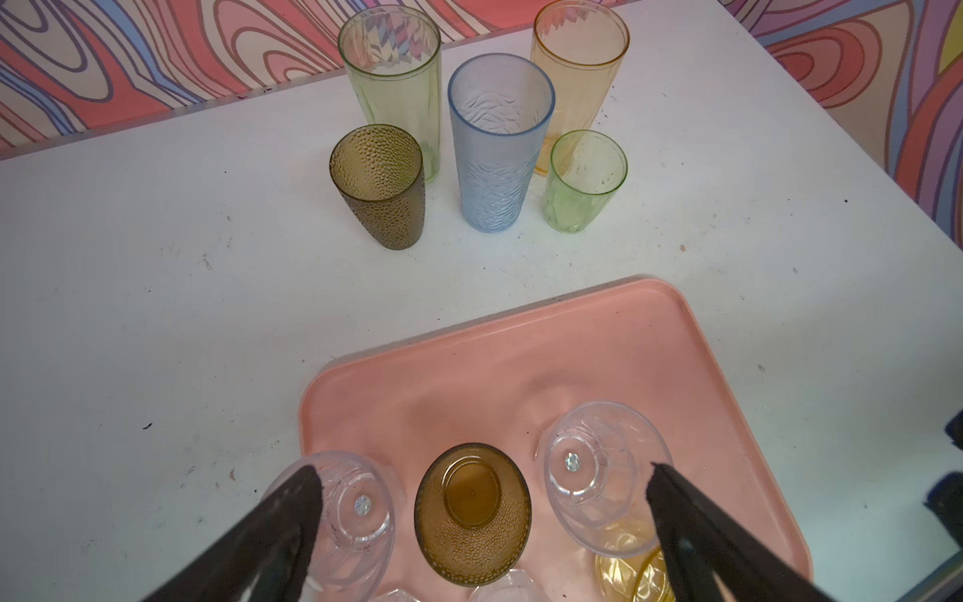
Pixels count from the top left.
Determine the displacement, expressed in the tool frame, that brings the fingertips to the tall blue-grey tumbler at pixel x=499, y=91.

1.7 cm right; 10.5 cm up; 27.6 cm forward.

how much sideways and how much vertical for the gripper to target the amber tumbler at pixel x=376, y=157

9.9 cm left; 5.3 cm up.

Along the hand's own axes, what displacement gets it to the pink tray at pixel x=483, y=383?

0.2 cm right; 12.2 cm down; 18.6 cm forward.

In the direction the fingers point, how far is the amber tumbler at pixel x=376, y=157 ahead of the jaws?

28.4 cm.

